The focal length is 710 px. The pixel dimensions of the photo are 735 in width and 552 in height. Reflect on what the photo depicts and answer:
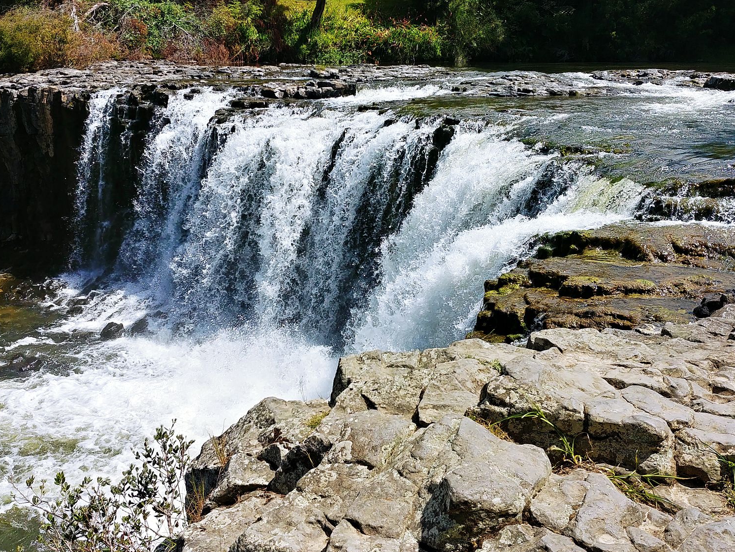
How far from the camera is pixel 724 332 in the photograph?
5578 millimetres

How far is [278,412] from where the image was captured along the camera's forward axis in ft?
15.8

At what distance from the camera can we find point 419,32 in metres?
26.2

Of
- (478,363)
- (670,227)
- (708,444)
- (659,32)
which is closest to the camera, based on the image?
(708,444)

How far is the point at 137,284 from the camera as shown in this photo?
544 inches

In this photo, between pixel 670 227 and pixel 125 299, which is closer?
pixel 670 227

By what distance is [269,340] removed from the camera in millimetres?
11116

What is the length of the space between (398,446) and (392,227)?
725cm

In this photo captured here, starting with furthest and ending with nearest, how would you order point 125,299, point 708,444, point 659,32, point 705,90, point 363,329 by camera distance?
point 659,32, point 705,90, point 125,299, point 363,329, point 708,444

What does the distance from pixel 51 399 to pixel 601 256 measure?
734cm

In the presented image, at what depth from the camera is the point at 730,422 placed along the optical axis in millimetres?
3689

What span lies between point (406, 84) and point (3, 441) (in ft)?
41.5

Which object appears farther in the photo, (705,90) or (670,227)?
(705,90)

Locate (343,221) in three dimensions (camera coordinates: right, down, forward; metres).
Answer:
(-0.39, -0.87, 11.31)

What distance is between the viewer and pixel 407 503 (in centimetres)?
332

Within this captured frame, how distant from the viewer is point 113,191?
1472cm

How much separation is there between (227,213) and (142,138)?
3.12 m

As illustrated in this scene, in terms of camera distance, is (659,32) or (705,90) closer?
(705,90)

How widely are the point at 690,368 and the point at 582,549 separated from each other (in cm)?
209

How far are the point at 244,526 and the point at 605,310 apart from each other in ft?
12.7

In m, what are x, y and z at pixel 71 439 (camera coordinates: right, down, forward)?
(-3.63, 2.00, 8.76)

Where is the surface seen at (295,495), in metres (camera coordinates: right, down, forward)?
(-0.37, 1.11, 3.66)

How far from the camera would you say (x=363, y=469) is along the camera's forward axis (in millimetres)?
3707
